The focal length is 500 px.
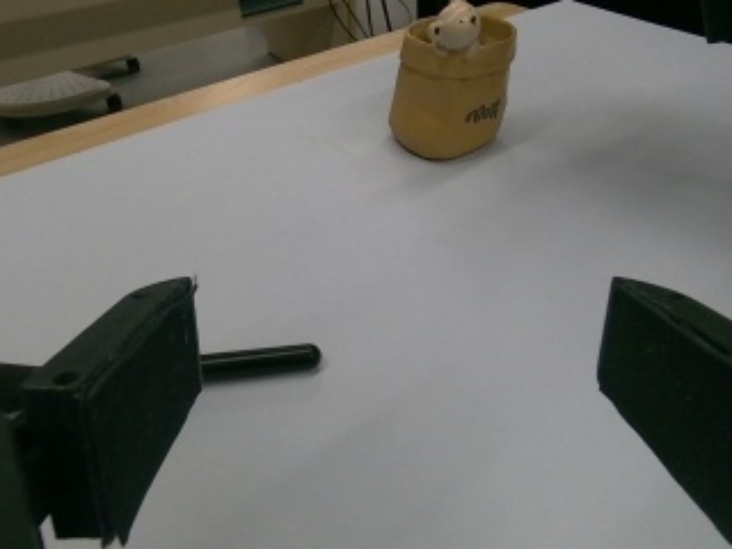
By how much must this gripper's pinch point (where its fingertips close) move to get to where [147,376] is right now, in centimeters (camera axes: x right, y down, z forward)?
(-4.0, 0.9, -3.8)

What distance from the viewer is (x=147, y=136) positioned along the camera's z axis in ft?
1.269

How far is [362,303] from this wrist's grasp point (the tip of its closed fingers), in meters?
0.146

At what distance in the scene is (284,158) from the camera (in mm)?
362

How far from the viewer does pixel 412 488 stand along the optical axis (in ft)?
0.623

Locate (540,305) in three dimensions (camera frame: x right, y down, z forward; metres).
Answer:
(0.090, 0.016, 0.259)

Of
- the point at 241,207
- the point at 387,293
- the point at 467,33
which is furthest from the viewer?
the point at 241,207

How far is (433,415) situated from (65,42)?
1.413 metres

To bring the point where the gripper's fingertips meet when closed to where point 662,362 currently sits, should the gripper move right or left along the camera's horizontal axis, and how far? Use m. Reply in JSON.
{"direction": "right", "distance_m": 0.042}

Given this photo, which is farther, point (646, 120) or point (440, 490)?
point (646, 120)

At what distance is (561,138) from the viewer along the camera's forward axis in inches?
15.09

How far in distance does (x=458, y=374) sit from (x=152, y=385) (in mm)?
172

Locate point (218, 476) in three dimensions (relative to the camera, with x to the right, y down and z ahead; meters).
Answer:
(-0.058, 0.079, 0.191)

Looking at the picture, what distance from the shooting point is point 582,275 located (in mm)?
275

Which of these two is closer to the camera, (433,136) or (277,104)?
(433,136)

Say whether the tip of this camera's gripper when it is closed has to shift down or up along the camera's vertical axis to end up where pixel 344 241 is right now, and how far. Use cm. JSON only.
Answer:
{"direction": "up", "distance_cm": 2.6}

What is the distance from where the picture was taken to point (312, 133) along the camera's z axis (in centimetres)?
38.8

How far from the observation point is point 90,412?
6.0 cm

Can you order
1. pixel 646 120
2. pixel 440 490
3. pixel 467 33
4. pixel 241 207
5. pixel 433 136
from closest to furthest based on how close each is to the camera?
1. pixel 440 490
2. pixel 467 33
3. pixel 241 207
4. pixel 433 136
5. pixel 646 120

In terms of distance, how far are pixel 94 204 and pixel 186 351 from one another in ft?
0.922

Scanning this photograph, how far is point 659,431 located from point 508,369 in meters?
0.148

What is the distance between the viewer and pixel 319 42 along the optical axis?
1745 millimetres

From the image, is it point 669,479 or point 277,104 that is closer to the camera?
point 669,479

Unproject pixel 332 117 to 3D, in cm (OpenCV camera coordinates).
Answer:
(-2.8, -12.9, 40.7)

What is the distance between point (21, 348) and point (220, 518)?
0.455 feet

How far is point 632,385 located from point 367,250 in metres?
0.207

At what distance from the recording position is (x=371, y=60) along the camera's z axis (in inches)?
19.57
